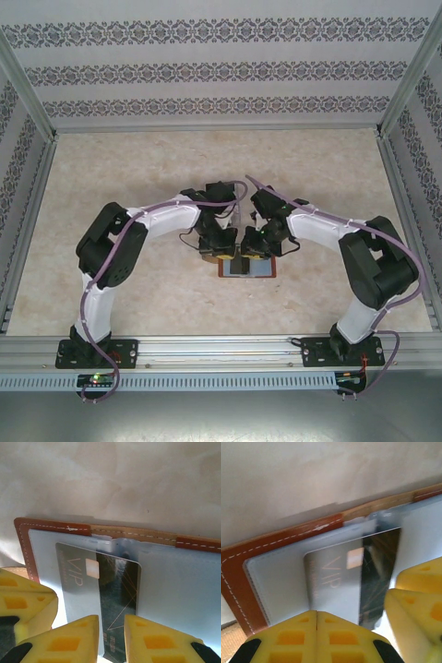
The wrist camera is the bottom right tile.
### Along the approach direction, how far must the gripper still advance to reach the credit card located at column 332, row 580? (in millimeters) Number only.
10

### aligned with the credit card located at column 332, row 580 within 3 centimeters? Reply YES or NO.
YES

